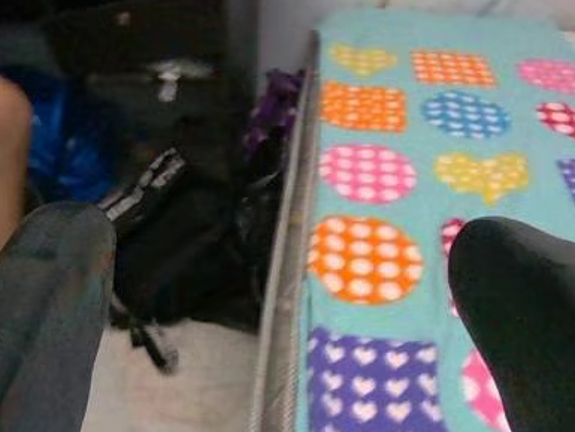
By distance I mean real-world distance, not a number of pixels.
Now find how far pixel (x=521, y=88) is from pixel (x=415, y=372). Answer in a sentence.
The real-world distance between pixel (x=415, y=372) and pixel (x=521, y=88) is approximately 645 millimeters.

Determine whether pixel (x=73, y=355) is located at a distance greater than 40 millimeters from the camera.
yes

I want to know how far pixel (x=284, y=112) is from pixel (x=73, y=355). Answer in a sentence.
From pixel (x=284, y=112) to pixel (x=73, y=355) it is 1150 millimeters.

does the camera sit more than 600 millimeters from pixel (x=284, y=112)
yes

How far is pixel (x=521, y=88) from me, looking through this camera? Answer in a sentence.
The range from the camera to pixel (x=521, y=88) is 1010 millimeters.

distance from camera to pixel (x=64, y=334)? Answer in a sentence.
Pixel (x=64, y=334) has a depth from the camera of 74 millimeters.

